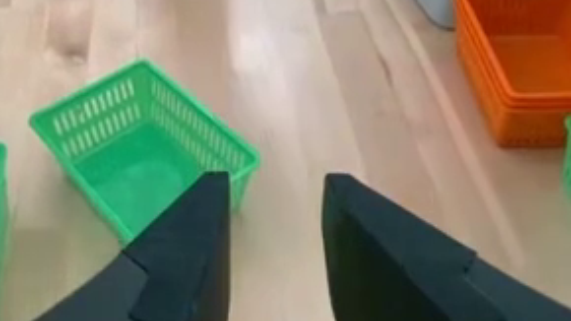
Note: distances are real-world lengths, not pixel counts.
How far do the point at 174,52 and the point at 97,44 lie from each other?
3.18 inches

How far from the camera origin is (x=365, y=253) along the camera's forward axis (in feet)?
0.286

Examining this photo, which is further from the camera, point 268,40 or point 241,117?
point 268,40

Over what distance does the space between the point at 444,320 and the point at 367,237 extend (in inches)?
0.79

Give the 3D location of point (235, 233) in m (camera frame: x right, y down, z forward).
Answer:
(-0.039, 0.054, 0.482)

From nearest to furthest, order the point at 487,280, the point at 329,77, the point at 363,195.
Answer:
the point at 487,280 < the point at 363,195 < the point at 329,77

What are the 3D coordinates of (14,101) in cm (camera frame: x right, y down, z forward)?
(-25.2, -5.4, 56.4)

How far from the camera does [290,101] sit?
582 mm

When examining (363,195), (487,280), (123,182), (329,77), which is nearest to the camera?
(487,280)

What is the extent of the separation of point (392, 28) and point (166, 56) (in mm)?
234

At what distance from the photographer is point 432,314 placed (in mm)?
70

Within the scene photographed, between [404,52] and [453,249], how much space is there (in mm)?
575

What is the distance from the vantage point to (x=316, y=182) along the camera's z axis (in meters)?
0.519

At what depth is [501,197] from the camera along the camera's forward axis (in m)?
0.518

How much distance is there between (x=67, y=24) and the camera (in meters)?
0.646

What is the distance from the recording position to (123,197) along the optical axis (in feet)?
1.619

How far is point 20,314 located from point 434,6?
18.84 inches

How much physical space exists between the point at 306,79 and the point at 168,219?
0.524m

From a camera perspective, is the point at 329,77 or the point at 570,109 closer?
the point at 570,109

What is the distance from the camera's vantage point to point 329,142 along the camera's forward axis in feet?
1.806

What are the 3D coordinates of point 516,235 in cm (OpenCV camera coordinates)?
(16.7, 5.3, 49.3)

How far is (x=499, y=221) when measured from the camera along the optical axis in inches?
19.79
